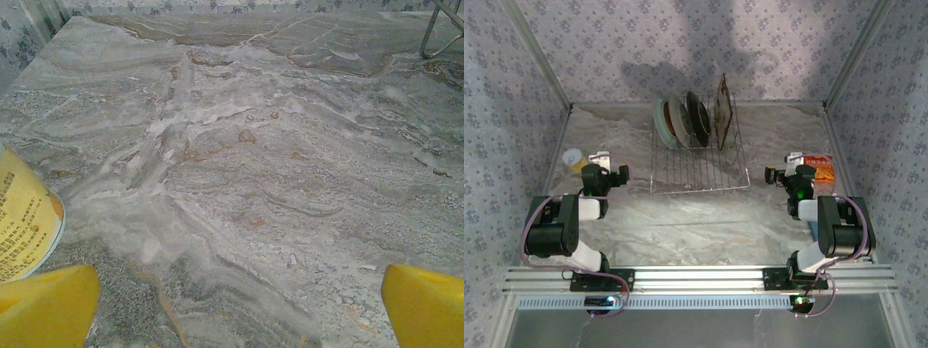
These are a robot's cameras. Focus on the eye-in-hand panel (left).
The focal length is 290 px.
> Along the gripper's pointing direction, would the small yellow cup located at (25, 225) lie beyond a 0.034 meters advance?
Yes.
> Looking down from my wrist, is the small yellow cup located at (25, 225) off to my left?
Yes.
